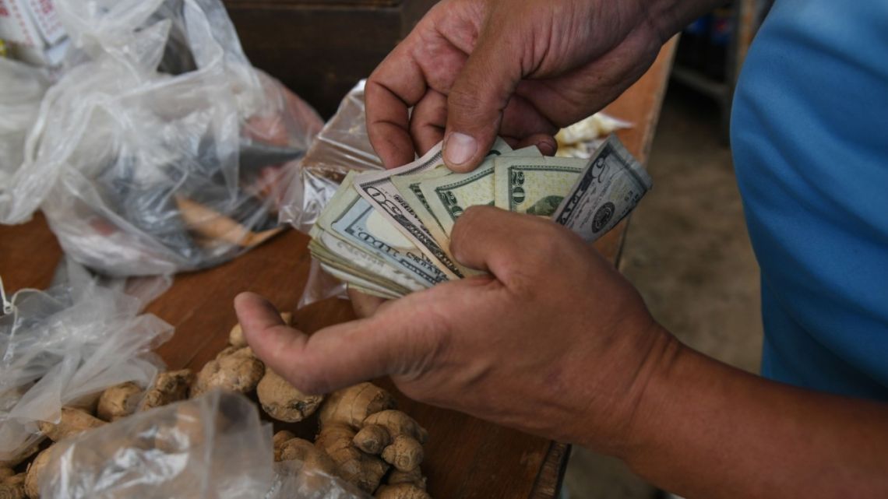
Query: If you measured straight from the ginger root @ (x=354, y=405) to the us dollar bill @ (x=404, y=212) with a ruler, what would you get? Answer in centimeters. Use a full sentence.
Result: In the real scene, the ginger root @ (x=354, y=405) and the us dollar bill @ (x=404, y=212) are separated by 8.7 cm, point to point.
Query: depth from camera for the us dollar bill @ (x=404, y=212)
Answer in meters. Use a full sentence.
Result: Seen from the camera, the us dollar bill @ (x=404, y=212) lies at a depth of 0.422 m.
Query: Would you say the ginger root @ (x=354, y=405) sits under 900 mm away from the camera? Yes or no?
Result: Yes
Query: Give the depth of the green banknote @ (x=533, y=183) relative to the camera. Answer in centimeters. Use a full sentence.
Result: The green banknote @ (x=533, y=183) appears at a camera distance of 42.6 cm.
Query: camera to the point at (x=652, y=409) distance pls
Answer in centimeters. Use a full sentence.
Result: The point at (x=652, y=409) is at a depth of 33.0 cm.
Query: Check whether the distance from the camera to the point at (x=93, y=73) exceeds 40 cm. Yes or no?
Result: Yes
